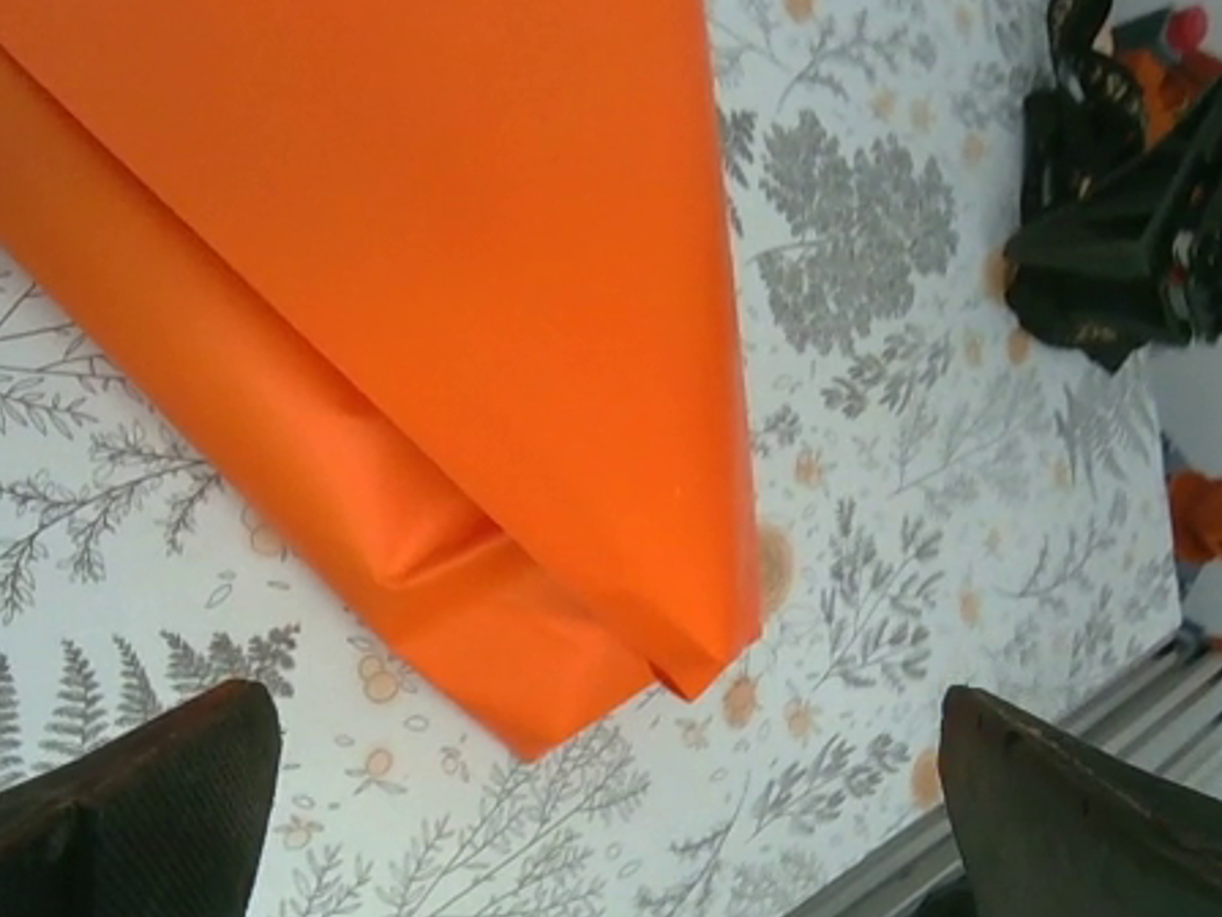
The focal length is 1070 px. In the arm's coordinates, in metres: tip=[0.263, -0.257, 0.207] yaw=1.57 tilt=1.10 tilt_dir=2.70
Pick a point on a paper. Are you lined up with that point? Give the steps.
Paper: pixel (415, 241)
Going straight down, the gripper lands at: (167, 672)
Error right in the image ≈ 0.041 m
Error up in the image ≈ 0.115 m
Image right, in the arm's axes = (cos(yaw), sin(yaw)) = (cos(1.57), sin(1.57)) = (0.001, 1.000)
Image up, in the arm's axes = (-sin(yaw), cos(yaw)) = (-1.000, 0.001)
Move = error right × image right + error up × image up = 0.041 × (0.001, 1.000) + 0.115 × (-1.000, 0.001) = (-0.115, 0.041) m
Goal = tip + move = (0.263, -0.257) + (-0.115, 0.041) = (0.148, -0.216) m
Length of the move = √((-0.115)² + 0.041²) = 0.122 m
Lined up (within 0.02 m)? 0.122 ≥ 0.02, so no
